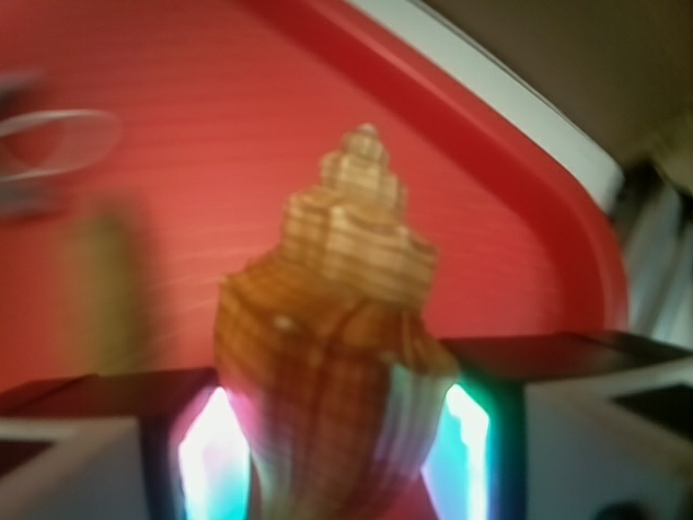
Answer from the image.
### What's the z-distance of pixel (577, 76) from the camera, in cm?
Somewhere near 14.2 cm.

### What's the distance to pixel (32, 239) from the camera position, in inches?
Depth: 4.1 in.

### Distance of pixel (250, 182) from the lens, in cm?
Somewhere near 12.0 cm.

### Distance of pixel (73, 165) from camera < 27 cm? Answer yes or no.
Yes.

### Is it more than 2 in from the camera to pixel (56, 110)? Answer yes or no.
Yes.

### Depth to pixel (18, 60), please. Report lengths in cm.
I'd say 11.3 cm.

